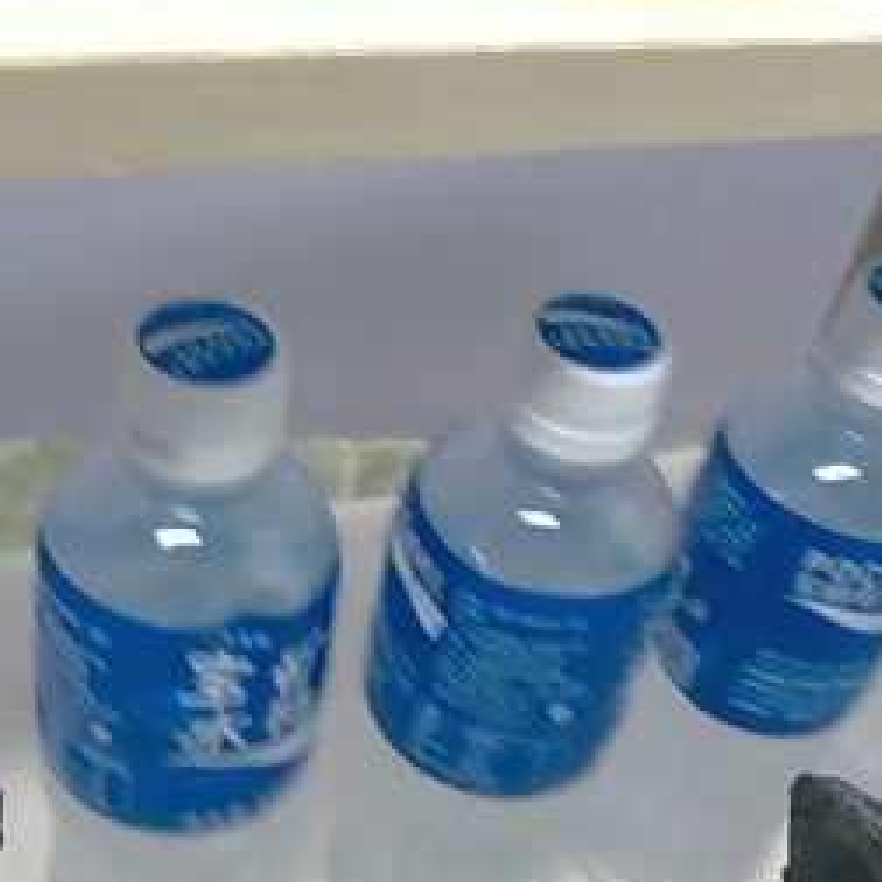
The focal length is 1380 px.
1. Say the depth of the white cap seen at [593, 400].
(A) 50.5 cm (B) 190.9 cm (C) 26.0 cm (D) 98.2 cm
(C)
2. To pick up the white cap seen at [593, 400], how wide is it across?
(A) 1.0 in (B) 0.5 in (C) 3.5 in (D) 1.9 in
(A)
